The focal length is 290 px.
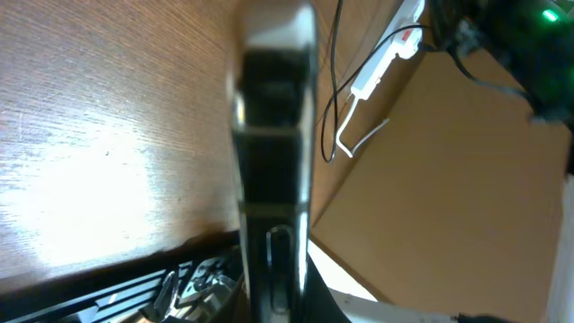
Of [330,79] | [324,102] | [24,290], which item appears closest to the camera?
[24,290]

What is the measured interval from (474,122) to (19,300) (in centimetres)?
98.1

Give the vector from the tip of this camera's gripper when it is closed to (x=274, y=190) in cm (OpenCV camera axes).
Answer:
(-0.1, -2.8, -4.1)

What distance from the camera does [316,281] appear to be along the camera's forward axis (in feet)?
0.24

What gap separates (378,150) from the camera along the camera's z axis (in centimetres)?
92.0

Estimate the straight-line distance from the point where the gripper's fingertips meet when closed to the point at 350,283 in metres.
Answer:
0.88

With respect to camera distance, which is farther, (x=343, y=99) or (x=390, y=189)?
(x=390, y=189)

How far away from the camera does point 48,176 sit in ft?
0.66

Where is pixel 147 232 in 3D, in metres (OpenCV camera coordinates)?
(-0.153, 0.077, 0.316)

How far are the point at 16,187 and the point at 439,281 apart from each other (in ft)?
2.94

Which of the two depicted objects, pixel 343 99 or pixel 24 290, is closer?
pixel 24 290

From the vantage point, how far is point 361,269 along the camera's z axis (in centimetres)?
88.7

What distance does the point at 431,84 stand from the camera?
2.927 feet

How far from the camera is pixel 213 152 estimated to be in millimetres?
332

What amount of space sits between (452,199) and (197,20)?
0.81m

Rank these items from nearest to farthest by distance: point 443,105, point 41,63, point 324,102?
point 41,63 < point 324,102 < point 443,105

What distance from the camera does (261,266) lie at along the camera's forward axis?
0.204 ft

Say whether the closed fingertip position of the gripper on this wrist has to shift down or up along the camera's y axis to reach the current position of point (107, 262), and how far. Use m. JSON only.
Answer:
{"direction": "down", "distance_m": 0.068}

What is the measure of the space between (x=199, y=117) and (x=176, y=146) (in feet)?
0.12

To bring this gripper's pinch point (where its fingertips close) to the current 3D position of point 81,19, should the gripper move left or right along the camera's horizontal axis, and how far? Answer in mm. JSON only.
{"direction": "left", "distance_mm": 119}

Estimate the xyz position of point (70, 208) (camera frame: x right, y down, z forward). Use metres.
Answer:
(-0.171, 0.037, 0.227)

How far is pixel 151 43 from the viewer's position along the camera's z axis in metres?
0.21

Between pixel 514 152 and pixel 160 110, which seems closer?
pixel 160 110

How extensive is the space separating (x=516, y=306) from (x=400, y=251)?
28.5cm

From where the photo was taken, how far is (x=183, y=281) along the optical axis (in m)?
0.38

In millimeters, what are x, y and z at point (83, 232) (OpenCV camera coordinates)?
(-177, 62, 250)

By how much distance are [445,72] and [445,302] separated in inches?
26.09
